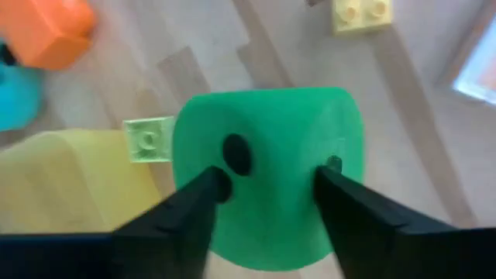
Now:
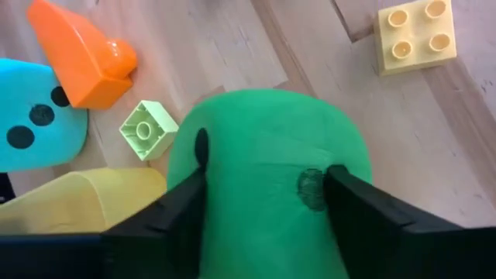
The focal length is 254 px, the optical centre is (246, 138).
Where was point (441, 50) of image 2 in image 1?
[380, 16]
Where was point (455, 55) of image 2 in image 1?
[390, 21]
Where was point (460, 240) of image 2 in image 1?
on the gripper
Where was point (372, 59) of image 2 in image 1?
[329, 24]
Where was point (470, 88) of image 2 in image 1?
[398, 47]
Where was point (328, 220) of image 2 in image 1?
on the gripper
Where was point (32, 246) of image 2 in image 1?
on the gripper
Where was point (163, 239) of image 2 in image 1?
on the gripper
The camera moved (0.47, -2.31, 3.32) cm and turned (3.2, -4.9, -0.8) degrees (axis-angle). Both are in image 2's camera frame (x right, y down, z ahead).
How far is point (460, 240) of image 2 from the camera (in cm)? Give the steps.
Same point in image 1: it moves with the camera, so can't triangulate
Depth by eye ≈ 4.4 cm
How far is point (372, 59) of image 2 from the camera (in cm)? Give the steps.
Same point in image 1: (329, 24)
Lens distortion: small
With the camera's turn undone = (329, 24) rotated by (-3.2, 4.9, 0.8) degrees = (353, 39)
Disparity in y = 39 - 59 = -20 px
Pixels from centre = 39 - 138 = -99 px
Depth = (focal length * move down - pixels from centre * move ahead) / disparity = (254 * (-2.31) - (-99) * 3.32) / (-20) = (-586.74 - (-328.68)) / (-20) = -258.06 / (-20) = 12.9 cm
